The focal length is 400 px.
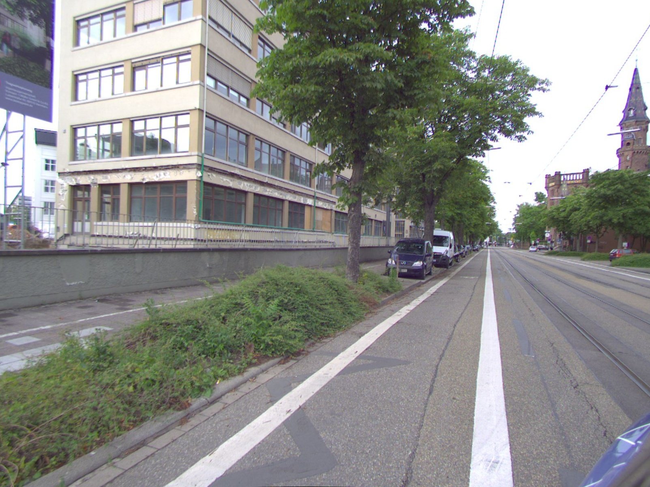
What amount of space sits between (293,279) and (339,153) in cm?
522

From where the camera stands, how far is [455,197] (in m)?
33.1

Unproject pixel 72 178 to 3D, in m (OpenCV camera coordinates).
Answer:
(-18.28, -4.52, 28.39)

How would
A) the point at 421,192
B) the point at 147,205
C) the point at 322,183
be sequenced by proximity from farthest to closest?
1. the point at 322,183
2. the point at 147,205
3. the point at 421,192

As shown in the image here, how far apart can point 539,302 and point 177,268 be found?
30.5 ft

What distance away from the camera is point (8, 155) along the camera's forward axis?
740 centimetres

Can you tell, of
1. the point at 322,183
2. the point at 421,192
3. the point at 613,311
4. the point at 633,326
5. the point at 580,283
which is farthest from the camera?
the point at 322,183

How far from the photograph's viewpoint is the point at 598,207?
1944 inches

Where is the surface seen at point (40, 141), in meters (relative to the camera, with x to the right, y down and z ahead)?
(-53.81, -18.47, 73.49)

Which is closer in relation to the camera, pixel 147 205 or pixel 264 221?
pixel 147 205

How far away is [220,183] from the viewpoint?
26271mm

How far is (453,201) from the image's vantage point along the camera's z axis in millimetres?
40094

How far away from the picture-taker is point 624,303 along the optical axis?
10.9 m

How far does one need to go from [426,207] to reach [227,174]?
13.3 metres

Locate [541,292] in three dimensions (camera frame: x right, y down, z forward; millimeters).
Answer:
(6711, 1464, 12858)

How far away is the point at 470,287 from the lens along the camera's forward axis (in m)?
14.3

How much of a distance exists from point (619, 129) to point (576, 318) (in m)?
24.9

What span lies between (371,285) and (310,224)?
29508mm

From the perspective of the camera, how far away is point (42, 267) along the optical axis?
704 cm

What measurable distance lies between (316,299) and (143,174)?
22.8 meters

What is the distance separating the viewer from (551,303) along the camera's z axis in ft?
34.9

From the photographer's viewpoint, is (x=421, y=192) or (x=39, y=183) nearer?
(x=421, y=192)
